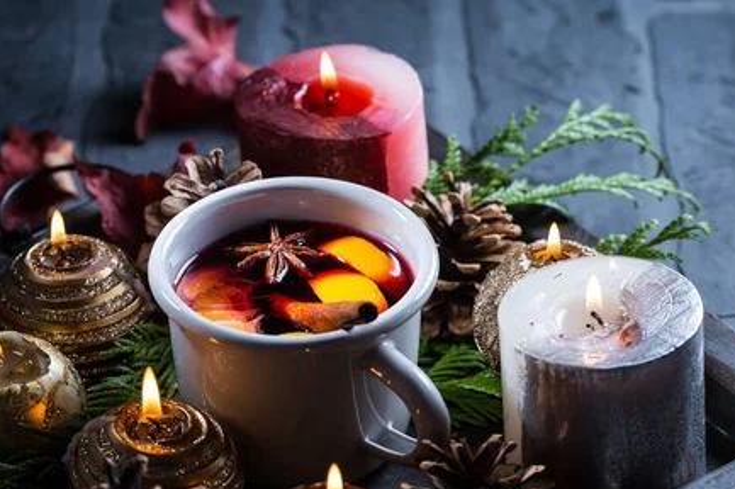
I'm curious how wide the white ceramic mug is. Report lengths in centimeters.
8.7 cm.
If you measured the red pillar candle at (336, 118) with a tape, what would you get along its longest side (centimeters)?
6.9 cm.
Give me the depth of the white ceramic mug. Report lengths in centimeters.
68.9 cm.
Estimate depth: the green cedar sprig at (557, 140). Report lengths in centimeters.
86.2 cm.
